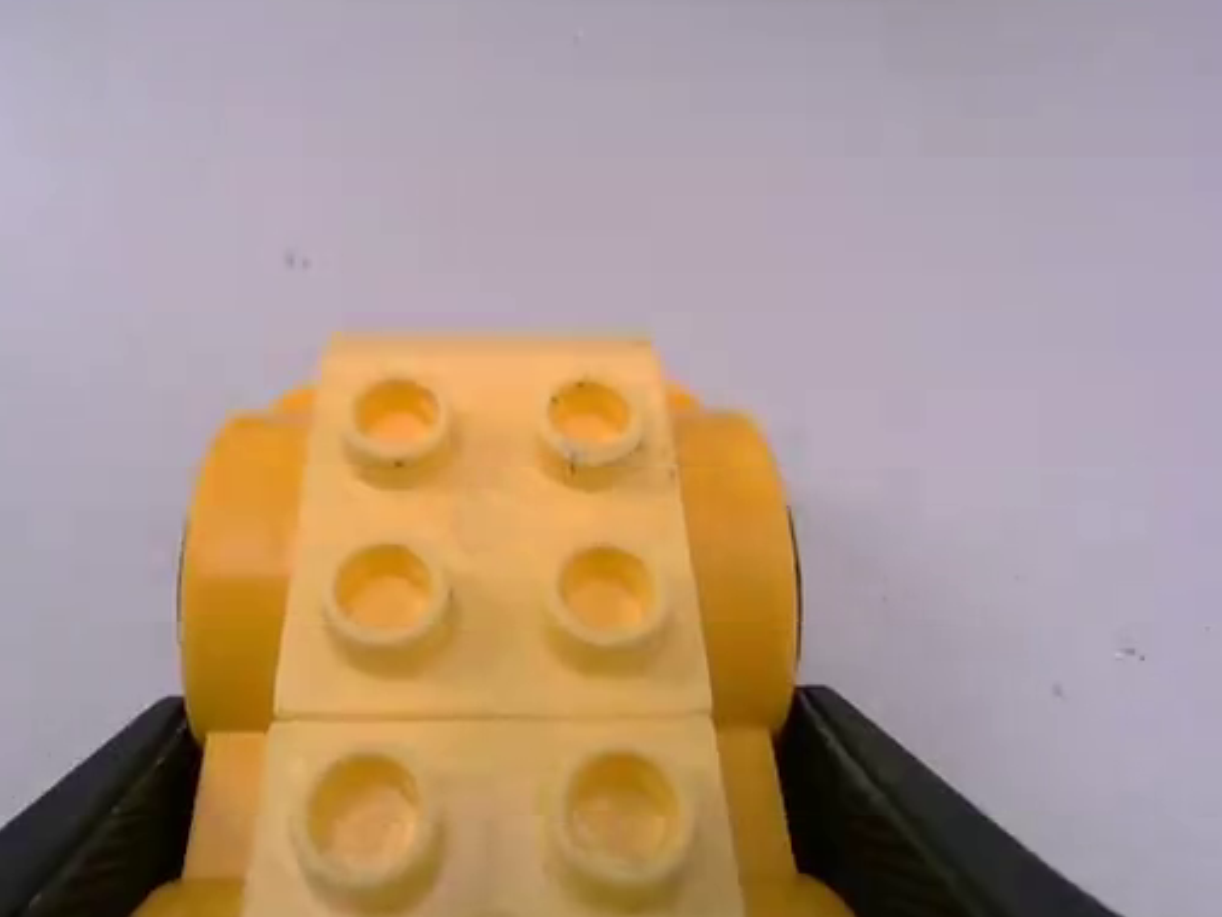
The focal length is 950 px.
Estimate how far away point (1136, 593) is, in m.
0.114
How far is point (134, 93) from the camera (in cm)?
17.8
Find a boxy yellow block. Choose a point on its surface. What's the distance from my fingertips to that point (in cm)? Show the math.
Where the fingertips would meet: pixel (506, 748), depth: about 9.5 cm
Boxy yellow block: pixel (492, 564), depth: about 7.0 cm
Forward = object depth - fingertip depth = 7.0 - 9.5 = -2.5 cm
Right of the fingertips: about -0.1 cm
Down from the fingertips: about -2.3 cm
Distance = sqrt(forward^2 + right^2 + down^2) = sqrt((-2.5)^2 + (-0.1)^2 + (-2.3)^2) = 3.4 cm
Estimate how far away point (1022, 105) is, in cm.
17.4
